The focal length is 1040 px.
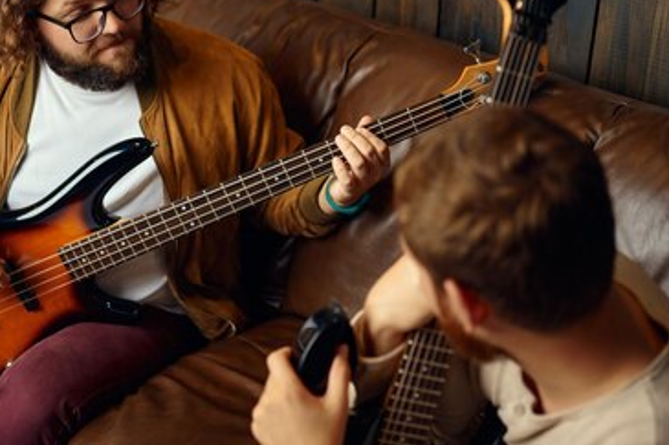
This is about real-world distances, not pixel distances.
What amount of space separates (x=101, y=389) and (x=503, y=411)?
2.36ft

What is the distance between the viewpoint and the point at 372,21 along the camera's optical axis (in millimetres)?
1932

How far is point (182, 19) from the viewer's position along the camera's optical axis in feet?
6.95

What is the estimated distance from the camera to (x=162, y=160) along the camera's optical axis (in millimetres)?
1716

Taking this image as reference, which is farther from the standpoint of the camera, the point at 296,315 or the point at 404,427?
the point at 296,315

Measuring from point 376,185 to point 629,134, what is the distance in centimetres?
41

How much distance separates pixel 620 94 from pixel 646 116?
232mm

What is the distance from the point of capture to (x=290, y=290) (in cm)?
187

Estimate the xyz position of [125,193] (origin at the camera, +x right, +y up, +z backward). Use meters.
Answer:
(-0.34, 0.05, -1.70)

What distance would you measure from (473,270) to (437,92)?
86cm

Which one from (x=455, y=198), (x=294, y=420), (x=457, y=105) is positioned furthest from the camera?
(x=457, y=105)

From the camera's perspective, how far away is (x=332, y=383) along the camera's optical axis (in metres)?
1.08

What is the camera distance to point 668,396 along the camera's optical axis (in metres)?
0.95

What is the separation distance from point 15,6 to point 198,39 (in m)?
0.33

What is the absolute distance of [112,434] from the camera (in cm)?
154

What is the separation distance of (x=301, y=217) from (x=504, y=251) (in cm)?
91

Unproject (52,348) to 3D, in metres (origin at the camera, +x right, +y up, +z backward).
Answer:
(-0.45, -0.20, -1.63)

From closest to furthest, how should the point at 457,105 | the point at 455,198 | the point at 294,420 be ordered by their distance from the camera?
the point at 455,198, the point at 294,420, the point at 457,105

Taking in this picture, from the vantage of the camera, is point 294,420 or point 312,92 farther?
point 312,92

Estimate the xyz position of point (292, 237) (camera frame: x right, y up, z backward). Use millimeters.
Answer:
(-76, -26, -1874)

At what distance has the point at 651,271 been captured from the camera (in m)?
1.46

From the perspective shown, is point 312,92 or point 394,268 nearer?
point 394,268

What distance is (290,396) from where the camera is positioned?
42.2 inches
